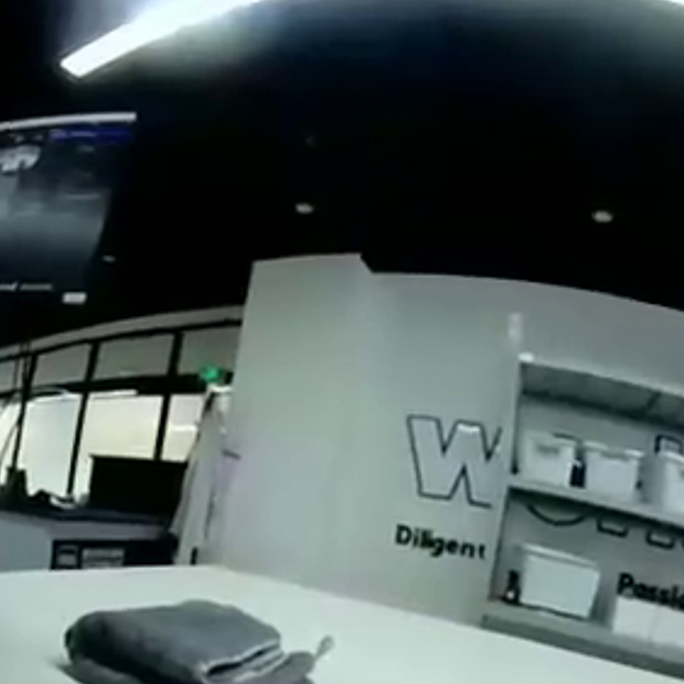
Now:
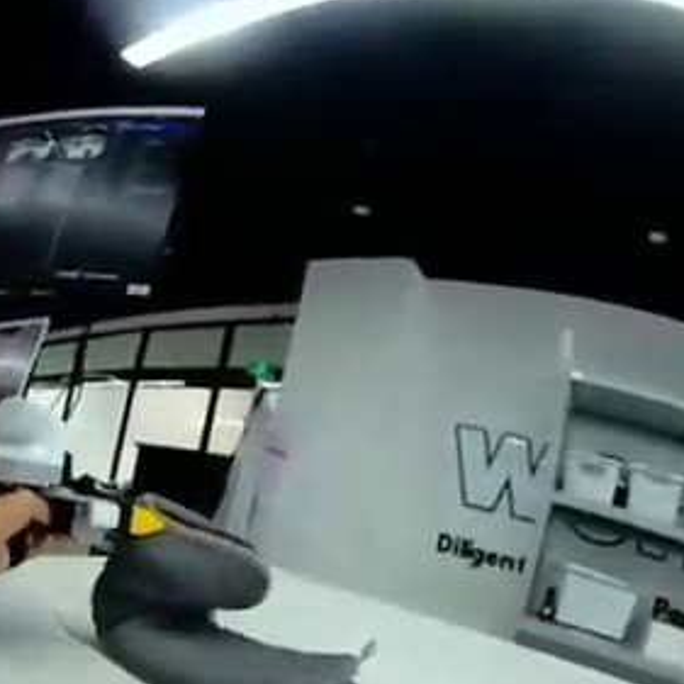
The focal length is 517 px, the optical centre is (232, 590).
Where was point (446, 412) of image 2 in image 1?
[397, 404]
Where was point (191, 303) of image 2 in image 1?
[136, 310]
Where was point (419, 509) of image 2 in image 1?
[376, 503]
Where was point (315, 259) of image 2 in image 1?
[260, 259]
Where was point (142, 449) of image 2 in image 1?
[96, 460]
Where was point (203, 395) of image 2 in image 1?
[155, 403]
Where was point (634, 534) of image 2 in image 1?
[593, 512]
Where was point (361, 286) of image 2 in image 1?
[307, 283]
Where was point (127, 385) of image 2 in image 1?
[79, 398]
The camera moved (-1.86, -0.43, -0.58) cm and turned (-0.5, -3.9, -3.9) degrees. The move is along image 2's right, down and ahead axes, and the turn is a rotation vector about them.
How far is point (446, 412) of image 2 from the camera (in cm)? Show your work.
Match in image 1: (397, 404)
Lens distortion: too large to triangulate
Depth ≈ 263.9 cm
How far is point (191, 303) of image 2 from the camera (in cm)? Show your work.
Match in image 1: (136, 310)
Lens distortion: too large to triangulate
Depth ≈ 430.2 cm
